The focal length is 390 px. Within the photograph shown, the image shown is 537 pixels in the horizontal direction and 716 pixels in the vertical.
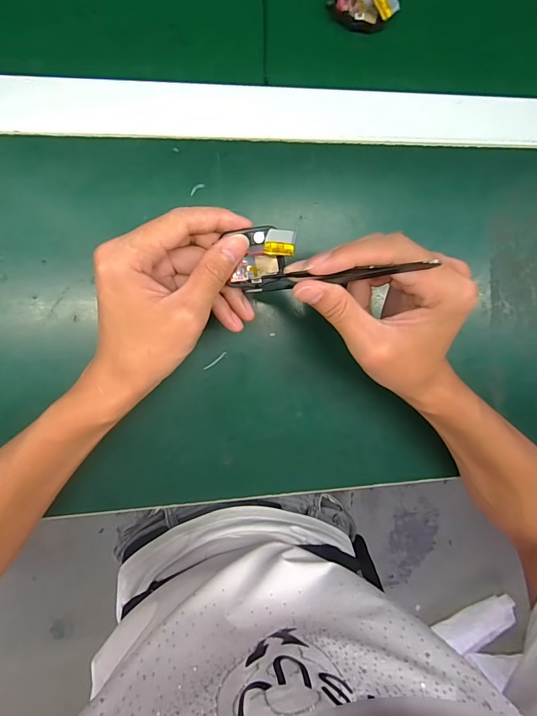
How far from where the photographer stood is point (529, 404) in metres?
0.376

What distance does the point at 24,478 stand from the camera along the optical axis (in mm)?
253

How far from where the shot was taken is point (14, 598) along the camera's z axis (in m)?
0.988

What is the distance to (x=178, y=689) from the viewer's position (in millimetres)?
283

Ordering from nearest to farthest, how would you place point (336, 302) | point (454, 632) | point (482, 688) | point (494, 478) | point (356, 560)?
point (336, 302) < point (482, 688) < point (494, 478) < point (356, 560) < point (454, 632)

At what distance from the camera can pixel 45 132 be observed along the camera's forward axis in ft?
0.932

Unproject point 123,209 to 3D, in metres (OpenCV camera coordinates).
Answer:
(-0.114, -0.117, 0.300)

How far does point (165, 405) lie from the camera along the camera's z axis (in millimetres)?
321

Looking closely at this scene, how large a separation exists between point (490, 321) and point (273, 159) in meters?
0.241

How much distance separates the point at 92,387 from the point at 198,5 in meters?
0.302

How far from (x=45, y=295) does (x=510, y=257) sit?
0.400 m

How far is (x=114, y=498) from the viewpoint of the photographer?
32.9 cm

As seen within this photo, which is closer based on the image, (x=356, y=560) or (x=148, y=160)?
(x=148, y=160)

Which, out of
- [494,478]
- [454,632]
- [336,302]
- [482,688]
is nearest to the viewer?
[336,302]

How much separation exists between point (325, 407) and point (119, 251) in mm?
212

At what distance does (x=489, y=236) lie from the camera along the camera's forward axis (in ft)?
1.149

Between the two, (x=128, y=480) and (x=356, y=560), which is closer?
(x=128, y=480)

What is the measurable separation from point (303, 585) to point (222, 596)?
0.083 metres

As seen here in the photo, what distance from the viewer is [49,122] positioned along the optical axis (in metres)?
0.283

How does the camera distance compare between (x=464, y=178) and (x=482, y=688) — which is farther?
(x=464, y=178)

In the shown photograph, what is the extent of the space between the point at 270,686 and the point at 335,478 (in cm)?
15.6

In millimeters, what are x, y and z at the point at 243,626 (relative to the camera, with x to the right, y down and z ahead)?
(-23, 237, 355)

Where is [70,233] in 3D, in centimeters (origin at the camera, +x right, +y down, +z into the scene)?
(-15.4, -9.7, 29.7)
